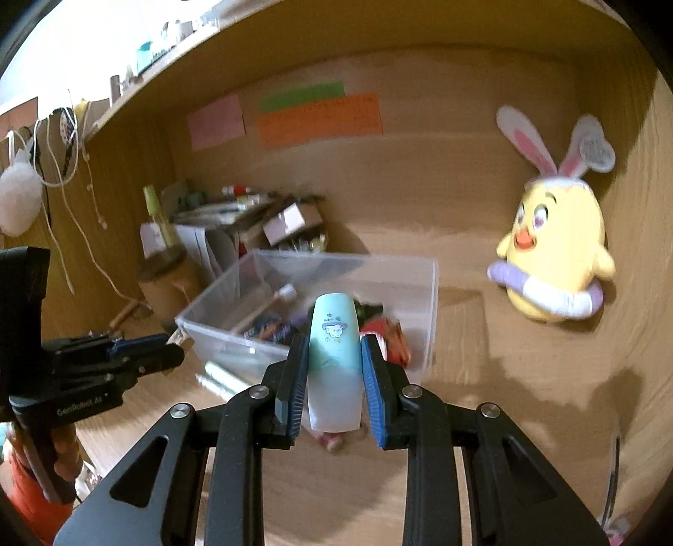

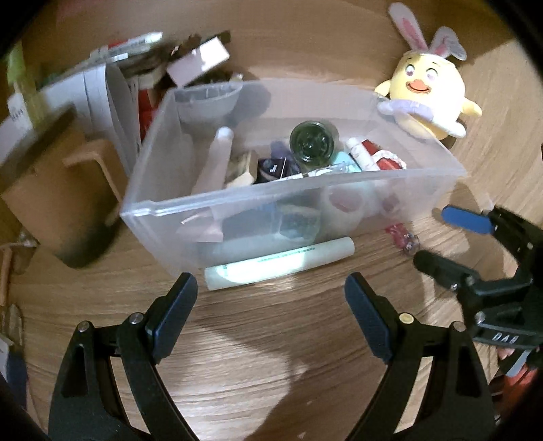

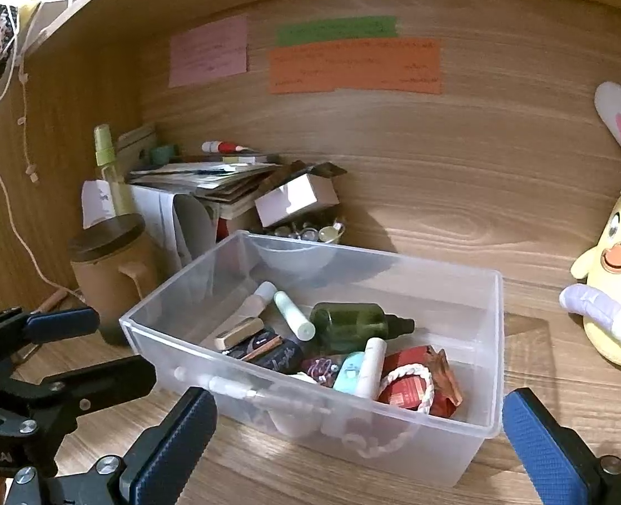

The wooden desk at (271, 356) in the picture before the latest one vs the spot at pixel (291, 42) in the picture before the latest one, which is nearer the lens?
The wooden desk at (271, 356) in the picture before the latest one
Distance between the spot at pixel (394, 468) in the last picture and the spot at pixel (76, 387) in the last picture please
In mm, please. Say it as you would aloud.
One hundred seventy-seven millimetres
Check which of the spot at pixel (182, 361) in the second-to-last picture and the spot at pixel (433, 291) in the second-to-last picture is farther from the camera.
The spot at pixel (433, 291) in the second-to-last picture
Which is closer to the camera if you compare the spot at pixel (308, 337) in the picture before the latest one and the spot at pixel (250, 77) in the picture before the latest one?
The spot at pixel (308, 337) in the picture before the latest one
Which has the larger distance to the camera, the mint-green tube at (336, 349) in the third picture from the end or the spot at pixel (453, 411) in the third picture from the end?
The mint-green tube at (336, 349) in the third picture from the end
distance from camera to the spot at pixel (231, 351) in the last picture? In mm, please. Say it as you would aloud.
Two hundred fifty-three millimetres
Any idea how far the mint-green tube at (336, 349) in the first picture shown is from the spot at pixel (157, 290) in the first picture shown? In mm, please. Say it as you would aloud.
Two hundred ninety-six millimetres
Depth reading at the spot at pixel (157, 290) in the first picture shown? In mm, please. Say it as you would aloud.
Two hundred ninety millimetres
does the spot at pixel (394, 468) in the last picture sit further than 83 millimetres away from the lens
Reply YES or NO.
YES
